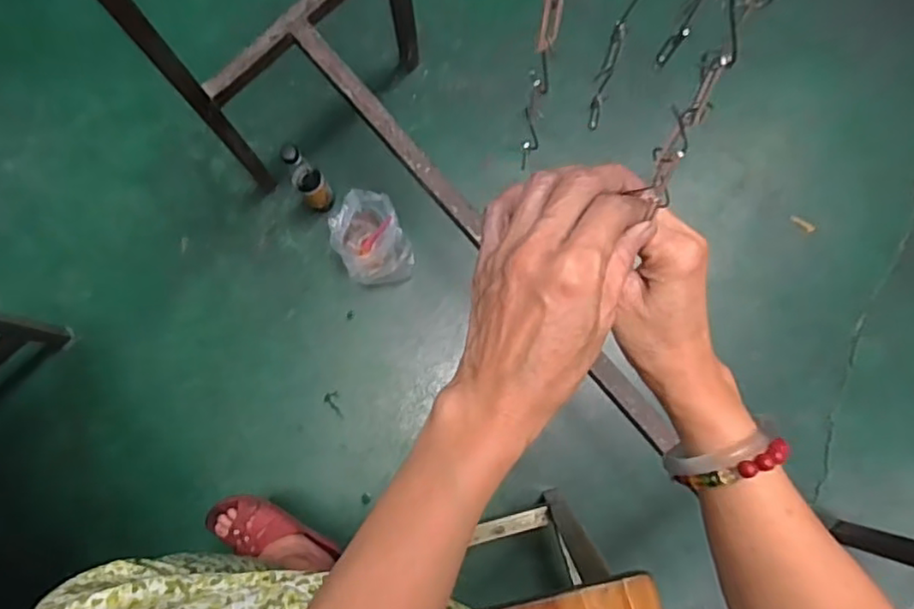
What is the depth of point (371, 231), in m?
1.092
